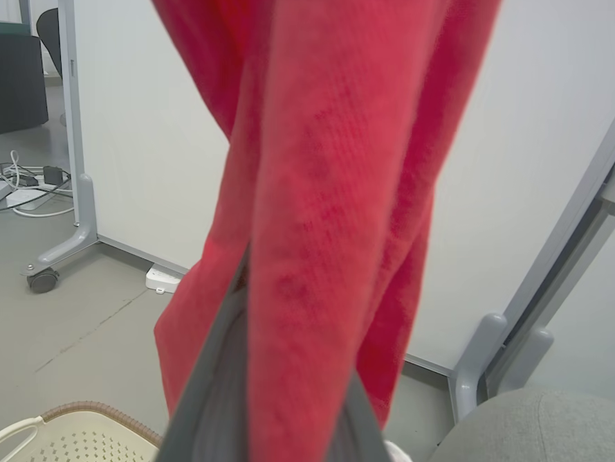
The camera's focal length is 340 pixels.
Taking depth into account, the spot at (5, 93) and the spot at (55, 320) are 1454 millimetres apart.
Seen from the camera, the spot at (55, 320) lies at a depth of 698 millimetres.
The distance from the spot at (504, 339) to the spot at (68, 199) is 1359 millimetres.
